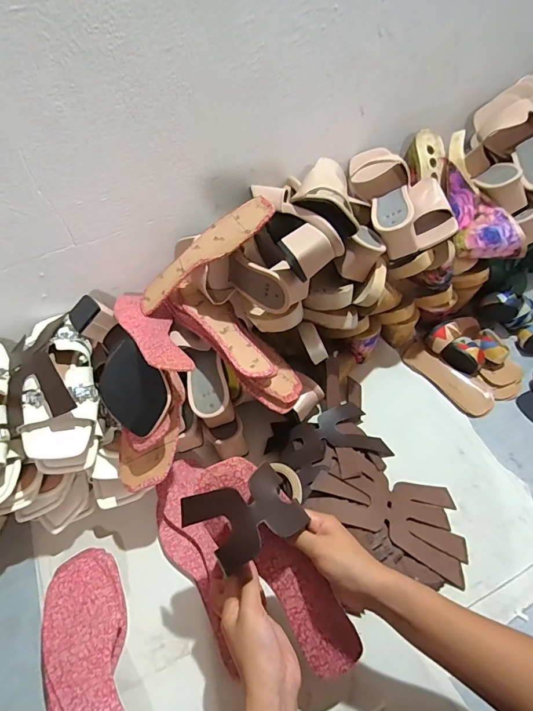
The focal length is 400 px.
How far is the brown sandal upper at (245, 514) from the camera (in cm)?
39.7
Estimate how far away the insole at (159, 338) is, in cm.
55.7
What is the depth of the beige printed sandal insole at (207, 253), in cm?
57.1
